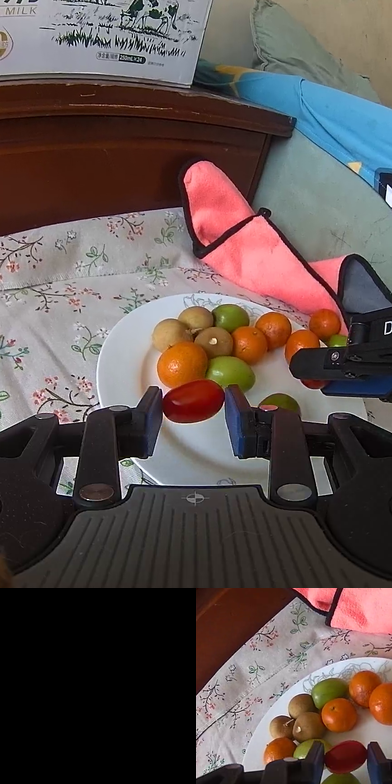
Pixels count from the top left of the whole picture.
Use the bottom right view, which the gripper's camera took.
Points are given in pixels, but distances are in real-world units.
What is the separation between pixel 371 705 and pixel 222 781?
0.144 meters

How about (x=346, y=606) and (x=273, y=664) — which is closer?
(x=346, y=606)

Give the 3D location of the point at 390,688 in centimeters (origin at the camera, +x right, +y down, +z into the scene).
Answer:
(7.2, 0.2, 18.9)

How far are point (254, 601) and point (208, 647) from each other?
92 mm

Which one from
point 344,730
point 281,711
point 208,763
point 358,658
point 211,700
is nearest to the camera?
point 344,730

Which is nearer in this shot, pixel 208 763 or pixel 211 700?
pixel 208 763

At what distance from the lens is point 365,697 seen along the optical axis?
0.694 feet

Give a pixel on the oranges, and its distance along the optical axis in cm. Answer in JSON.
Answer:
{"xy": [388, 703], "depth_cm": 18.7}

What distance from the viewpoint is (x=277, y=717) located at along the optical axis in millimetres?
255

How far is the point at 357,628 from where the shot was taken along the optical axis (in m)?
0.304

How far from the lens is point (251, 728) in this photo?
0.316 m

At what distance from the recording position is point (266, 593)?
0.346m

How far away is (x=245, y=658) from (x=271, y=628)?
5.3 centimetres

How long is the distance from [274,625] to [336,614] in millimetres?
89

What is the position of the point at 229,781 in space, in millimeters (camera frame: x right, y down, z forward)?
(-22, 31, 81)

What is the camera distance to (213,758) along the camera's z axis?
0.333 metres

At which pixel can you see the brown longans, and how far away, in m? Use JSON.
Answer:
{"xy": [308, 726], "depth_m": 0.226}

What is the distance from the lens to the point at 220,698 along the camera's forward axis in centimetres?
36.7

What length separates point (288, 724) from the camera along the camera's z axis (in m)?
0.244
